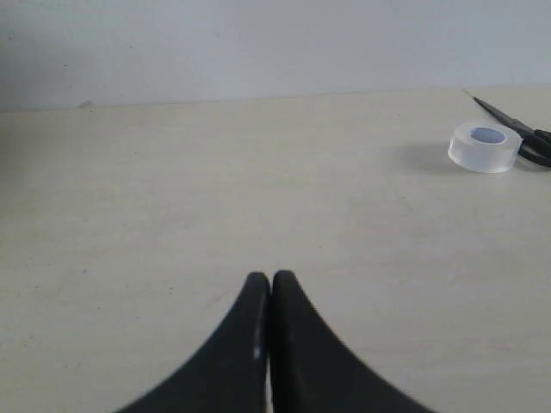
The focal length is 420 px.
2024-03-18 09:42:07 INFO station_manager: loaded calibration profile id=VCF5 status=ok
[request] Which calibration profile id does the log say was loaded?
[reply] VCF5
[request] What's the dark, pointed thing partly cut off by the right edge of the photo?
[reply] A pair of scissors
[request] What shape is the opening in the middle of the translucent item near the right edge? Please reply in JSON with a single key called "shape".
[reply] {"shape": "round"}
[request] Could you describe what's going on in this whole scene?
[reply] A mostly empty, pale tabletop runs back to a light grey wall. A roll of clear tape sits near the right edge with a dark pair of scissors partly behind it. At the bottom, the two dark fingers of a gripper point in with their tips together.
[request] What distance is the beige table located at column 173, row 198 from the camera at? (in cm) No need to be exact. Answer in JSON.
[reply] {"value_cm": 45}
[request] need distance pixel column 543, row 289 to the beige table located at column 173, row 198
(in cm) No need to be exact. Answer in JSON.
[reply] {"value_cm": 35}
